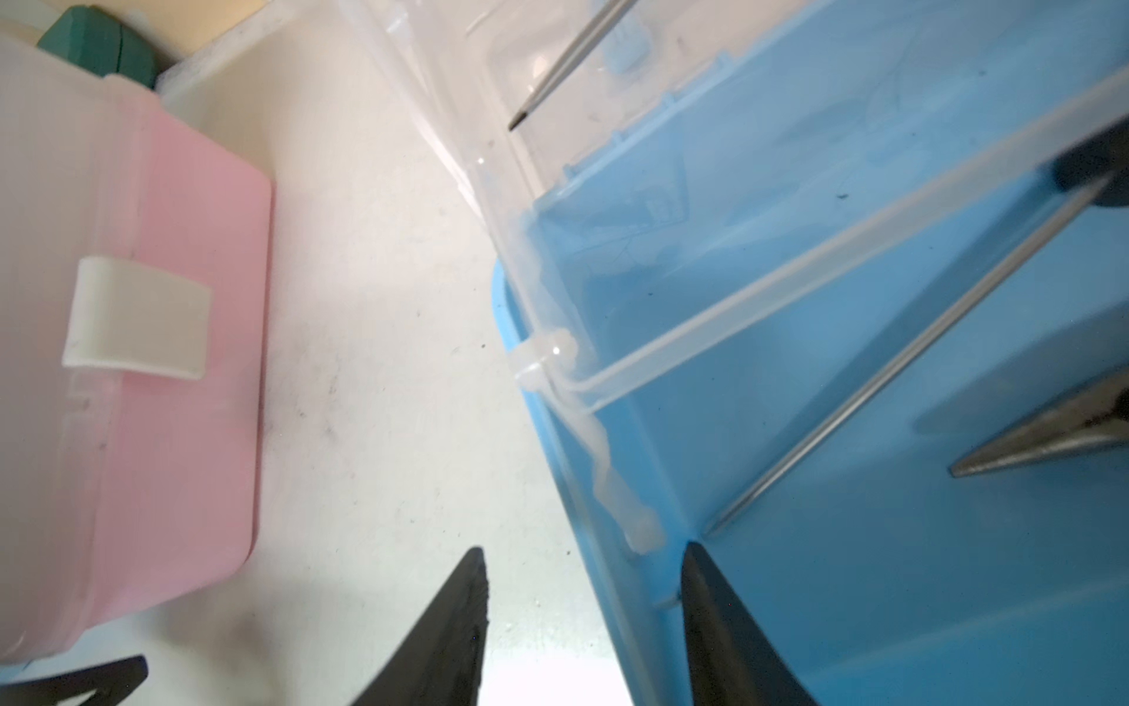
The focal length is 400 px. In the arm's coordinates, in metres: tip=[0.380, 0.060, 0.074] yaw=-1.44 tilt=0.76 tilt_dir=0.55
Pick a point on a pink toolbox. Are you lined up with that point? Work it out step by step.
Pink toolbox: pixel (135, 212)
Where the gripper would land if lowered vertically: (627, 526)
Gap right in the picture: about -0.229 m
Gap up in the picture: about 0.131 m
Picture right, in the arm's axes = (cos(yaw), sin(yaw)) = (cos(-1.44), sin(-1.44)) = (0.130, -0.991)
Picture up, in the arm's axes = (-sin(yaw), cos(yaw)) = (0.991, 0.130)
Move = gap right * picture right + gap up * picture up = -0.229 * (0.130, -0.991) + 0.131 * (0.991, 0.130) = (0.100, 0.244) m
Target = tip + move = (0.380, 0.060) + (0.100, 0.244) = (0.480, 0.304) m
Distance to move = sqrt(0.100^2 + 0.244^2) = 0.264 m
Lined up (within 0.02 m)? 0.264 >= 0.02, so no
